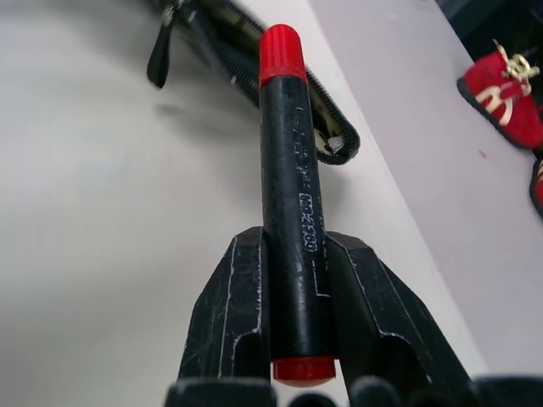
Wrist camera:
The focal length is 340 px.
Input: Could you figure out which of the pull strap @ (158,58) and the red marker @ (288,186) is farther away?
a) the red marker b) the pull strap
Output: b)
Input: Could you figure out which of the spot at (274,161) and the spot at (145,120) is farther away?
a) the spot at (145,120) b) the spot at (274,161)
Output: a)
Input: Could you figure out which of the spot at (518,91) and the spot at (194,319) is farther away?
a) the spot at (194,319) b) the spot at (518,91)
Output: b)
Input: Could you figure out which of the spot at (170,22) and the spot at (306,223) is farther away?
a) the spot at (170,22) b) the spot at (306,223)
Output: a)
